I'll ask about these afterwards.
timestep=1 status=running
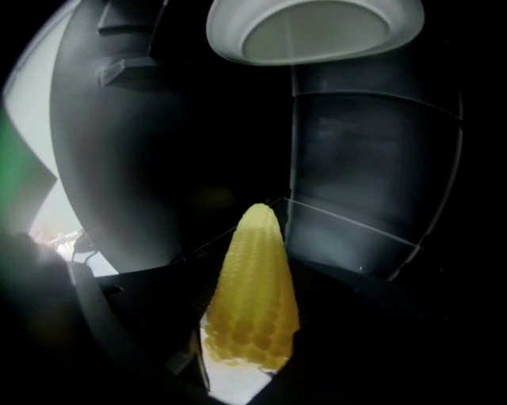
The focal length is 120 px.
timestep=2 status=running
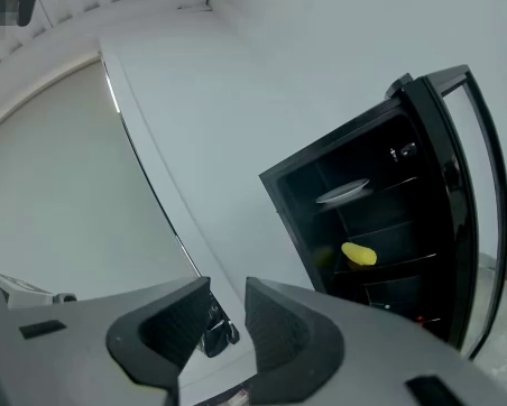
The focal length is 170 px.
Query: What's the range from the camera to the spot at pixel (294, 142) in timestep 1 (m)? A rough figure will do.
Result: 0.22 m.
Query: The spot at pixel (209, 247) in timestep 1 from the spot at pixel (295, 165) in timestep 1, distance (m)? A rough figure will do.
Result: 0.22 m.
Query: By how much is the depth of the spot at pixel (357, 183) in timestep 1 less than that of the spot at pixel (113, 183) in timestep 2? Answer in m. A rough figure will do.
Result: 0.64 m.
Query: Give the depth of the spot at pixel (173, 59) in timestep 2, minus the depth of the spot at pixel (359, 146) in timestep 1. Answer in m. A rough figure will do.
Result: 0.66 m.
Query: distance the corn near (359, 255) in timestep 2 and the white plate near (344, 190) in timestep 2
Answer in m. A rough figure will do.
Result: 0.20 m.
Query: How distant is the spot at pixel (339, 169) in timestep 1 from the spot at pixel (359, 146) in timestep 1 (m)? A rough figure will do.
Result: 0.05 m.
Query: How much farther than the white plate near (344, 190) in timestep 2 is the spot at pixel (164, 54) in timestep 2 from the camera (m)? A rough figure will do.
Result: 0.29 m.
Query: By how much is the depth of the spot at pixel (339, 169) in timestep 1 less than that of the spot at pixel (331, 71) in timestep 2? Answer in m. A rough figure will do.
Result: 0.59 m.
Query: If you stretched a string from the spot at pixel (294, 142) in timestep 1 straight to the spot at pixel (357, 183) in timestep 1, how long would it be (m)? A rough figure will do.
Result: 0.14 m.
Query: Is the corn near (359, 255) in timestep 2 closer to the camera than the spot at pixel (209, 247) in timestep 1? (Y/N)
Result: N.
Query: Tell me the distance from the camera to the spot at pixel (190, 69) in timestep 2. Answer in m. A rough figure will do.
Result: 0.85 m.
